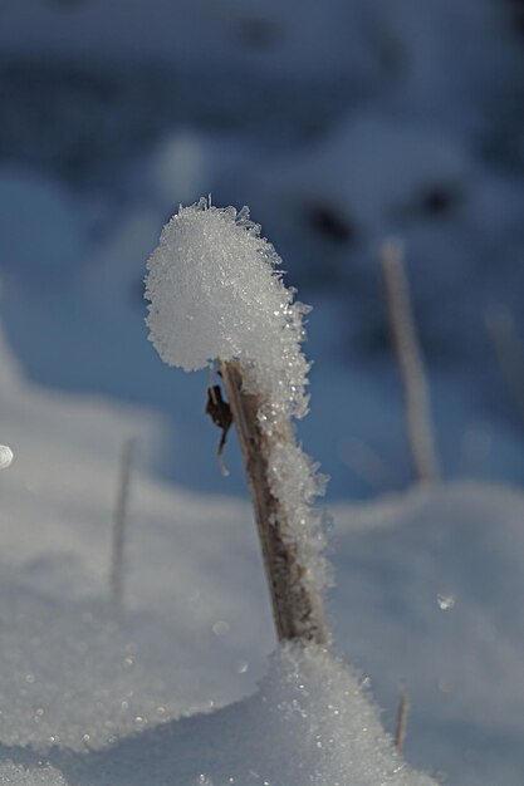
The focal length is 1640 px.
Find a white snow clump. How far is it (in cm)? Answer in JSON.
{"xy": [226, 303], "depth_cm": 15.7}
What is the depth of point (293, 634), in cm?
16.7
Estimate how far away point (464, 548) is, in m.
0.238
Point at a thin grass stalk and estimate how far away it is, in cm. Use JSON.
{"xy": [409, 366], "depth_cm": 31.1}
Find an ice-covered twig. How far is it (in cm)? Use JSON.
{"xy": [259, 384], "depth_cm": 16.2}
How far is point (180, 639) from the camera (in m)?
0.217
